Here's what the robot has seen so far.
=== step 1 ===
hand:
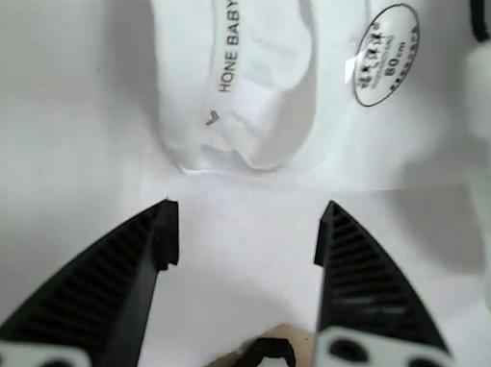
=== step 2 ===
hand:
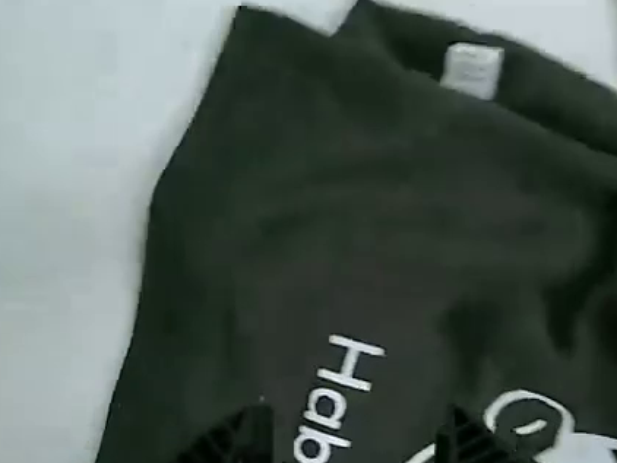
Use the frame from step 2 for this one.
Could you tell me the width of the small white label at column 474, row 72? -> 1.8 cm
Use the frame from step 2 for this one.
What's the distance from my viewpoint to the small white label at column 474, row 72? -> 22.0 cm
